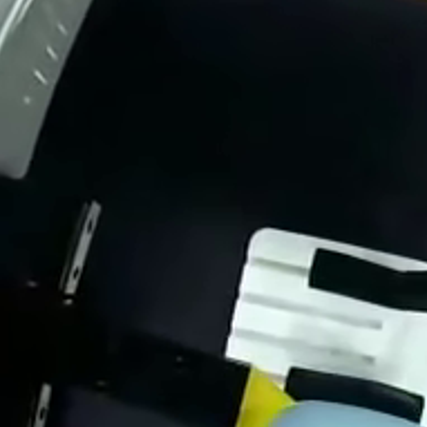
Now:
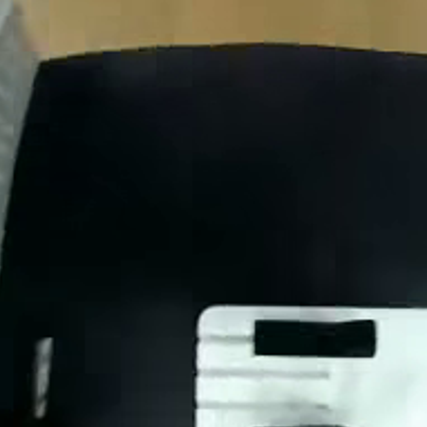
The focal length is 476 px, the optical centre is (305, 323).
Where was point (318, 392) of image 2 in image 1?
[366, 342]
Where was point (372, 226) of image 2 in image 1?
out of view
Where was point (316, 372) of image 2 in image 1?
[368, 320]
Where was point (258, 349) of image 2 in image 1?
[312, 282]
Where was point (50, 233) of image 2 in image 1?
[98, 123]
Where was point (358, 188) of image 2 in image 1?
out of view
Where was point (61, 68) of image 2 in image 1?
out of view
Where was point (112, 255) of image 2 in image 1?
[165, 157]
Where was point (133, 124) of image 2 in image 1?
[212, 28]
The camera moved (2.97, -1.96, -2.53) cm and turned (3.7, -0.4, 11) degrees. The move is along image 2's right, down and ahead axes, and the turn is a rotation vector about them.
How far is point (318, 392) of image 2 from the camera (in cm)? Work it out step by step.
Match in image 1: (366, 342)
Lens distortion: small
Without the rotation = (366, 342) rotated by (-3.7, 0.4, -11) degrees = (375, 360)
Shift in x = 375 − 318 = 57 px
Pixels from centre = 375 − 305 = 70 px
Depth = (focal length × move right − pixels from centre × move ahead) ÷ shift = (476 × 2.97 − 70 × (-2.53)) ÷ 57 = (1413.72 − (-177.1)) ÷ 57 = 1590.82 ÷ 57 = 27.9 cm
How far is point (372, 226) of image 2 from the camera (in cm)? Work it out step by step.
Match in image 1: out of view, so can't triangulate
Depth ≈ 29.1 cm
